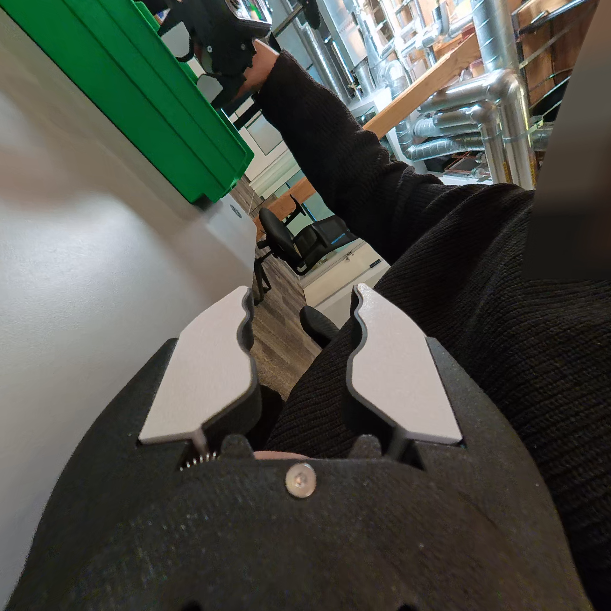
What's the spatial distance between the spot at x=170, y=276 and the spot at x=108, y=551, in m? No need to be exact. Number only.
0.20
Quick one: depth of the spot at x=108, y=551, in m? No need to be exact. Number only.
0.04
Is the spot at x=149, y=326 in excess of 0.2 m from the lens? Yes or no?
No.
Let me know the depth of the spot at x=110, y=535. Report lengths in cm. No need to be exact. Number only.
4
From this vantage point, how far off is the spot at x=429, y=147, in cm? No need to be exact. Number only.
331
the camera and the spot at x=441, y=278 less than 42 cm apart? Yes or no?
Yes.
